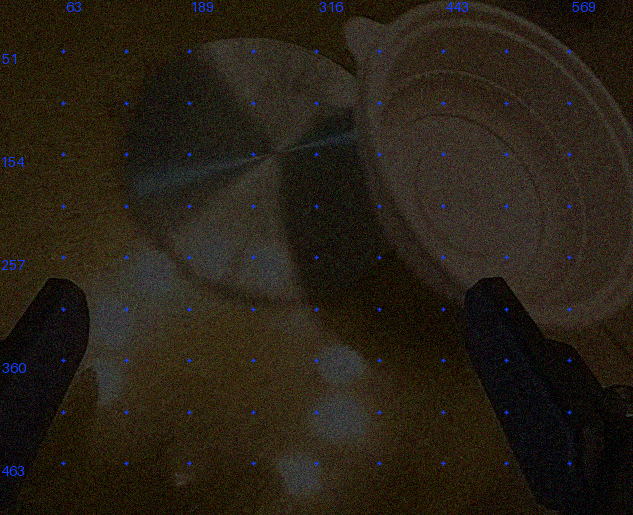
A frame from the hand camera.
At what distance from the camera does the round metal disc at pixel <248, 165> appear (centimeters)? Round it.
about 22 centimeters
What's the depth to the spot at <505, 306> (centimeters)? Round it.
about 11 centimeters
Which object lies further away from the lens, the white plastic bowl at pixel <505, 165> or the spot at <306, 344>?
the white plastic bowl at pixel <505, 165>
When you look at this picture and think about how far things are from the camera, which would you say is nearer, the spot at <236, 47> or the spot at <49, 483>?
the spot at <49, 483>
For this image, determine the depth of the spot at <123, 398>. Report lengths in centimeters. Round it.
about 18 centimeters
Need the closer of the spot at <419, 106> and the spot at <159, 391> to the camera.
the spot at <159, 391>
